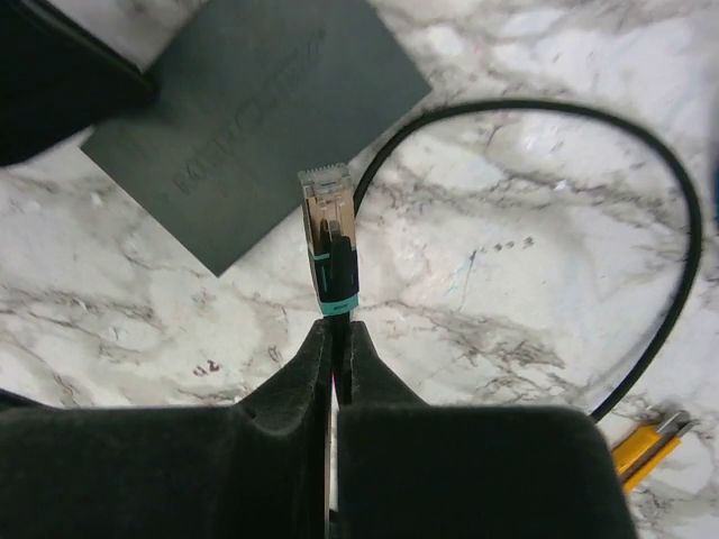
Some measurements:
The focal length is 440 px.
Query: What's the distance to the spot at pixel 479,400 from the camera position?
Result: 32.2 cm.
Query: The spot at pixel 634,503 — depth?
Result: 36.5 cm.
Query: How far from the camera would you say the spot at pixel 318,500 is?
Result: 6.8 cm.
Query: Give me the depth of the spot at pixel 657,298.
Result: 28.9 cm.
Query: Depth reading at the spot at pixel 170,363?
Result: 31.2 cm.
Query: Calculate the distance from the spot at pixel 170,363 to the spot at pixel 367,117.
Result: 22.0 cm.
Query: Estimate, in the real 3D scene, the distance from the spot at pixel 479,400 to the spot at pixel 657,298.
Result: 13.8 cm.
